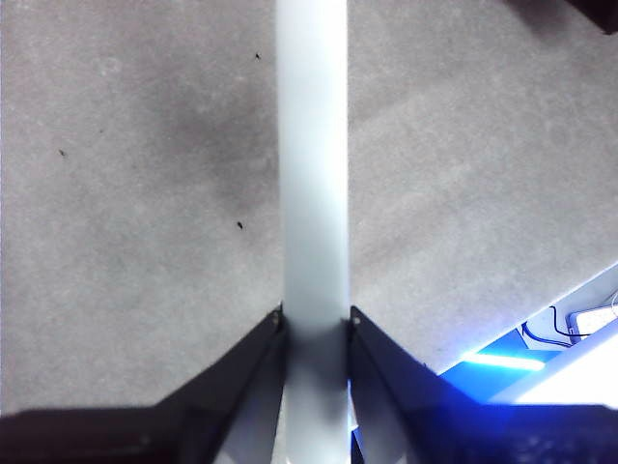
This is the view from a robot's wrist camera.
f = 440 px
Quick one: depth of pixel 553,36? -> 34.0 centimetres
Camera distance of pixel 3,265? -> 27.4 centimetres
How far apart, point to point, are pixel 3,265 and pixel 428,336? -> 27.6 centimetres
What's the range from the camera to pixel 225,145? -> 30.1 centimetres
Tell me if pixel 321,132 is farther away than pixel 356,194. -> no
